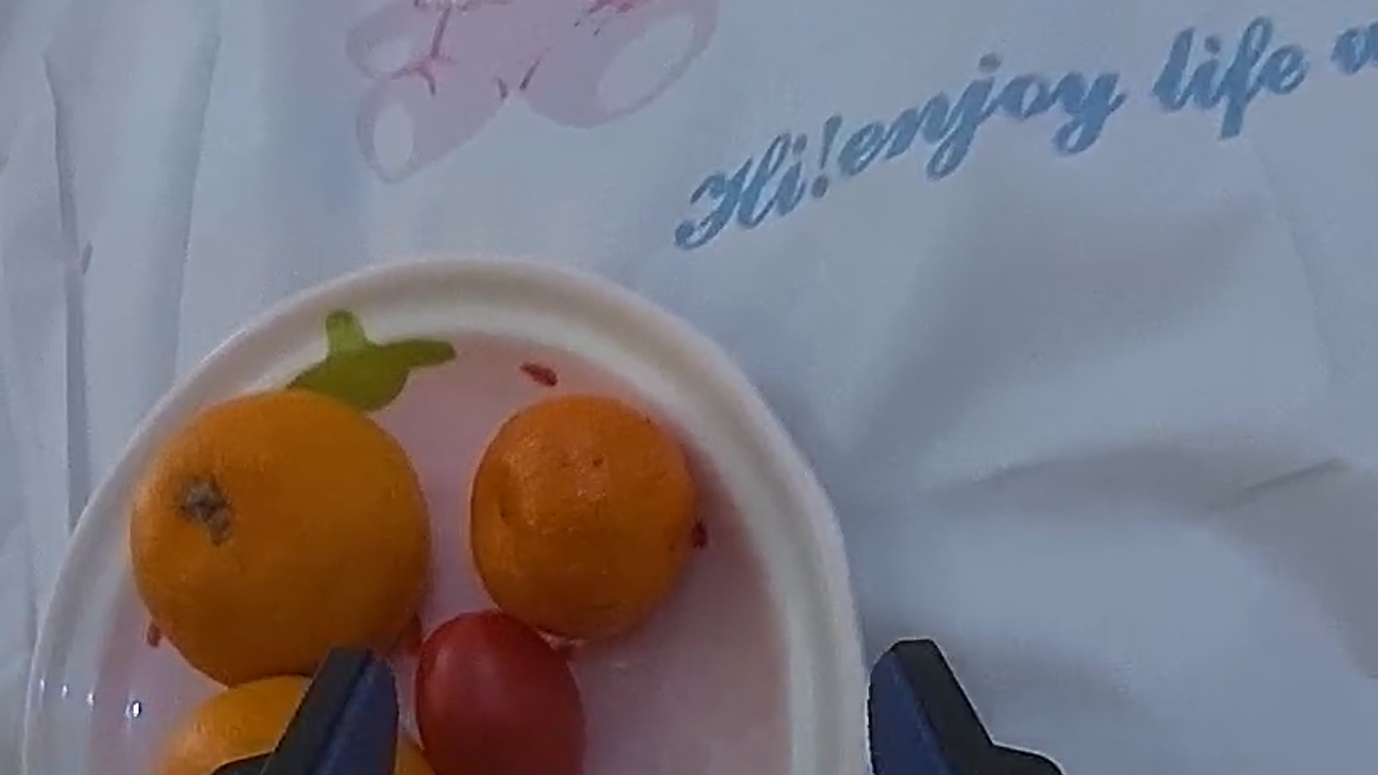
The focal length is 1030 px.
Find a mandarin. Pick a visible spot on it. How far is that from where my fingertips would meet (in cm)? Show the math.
Where the fingertips would meet: at (641, 687), depth ~ 12.9 cm
Mandarin: at (583, 515), depth ~ 17.2 cm
Forward = object depth - fingertip depth = 17.2 - 12.9 = 4.3 cm
Right of the fingertips ~ -0.9 cm
Down from the fingertips ~ -1.8 cm
Distance = sqrt(forward**2 + right**2 + down**2) = sqrt(4.3**2 + (-0.9)**2 + (-1.8)**2) = 4.7 cm
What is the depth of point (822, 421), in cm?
18.3
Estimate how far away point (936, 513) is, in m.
0.168
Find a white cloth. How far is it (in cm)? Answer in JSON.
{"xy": [1176, 381], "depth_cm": 15.5}
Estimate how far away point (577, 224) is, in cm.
23.1
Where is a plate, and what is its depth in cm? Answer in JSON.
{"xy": [809, 565], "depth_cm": 16.4}
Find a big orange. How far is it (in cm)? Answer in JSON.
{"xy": [278, 535], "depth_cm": 18.3}
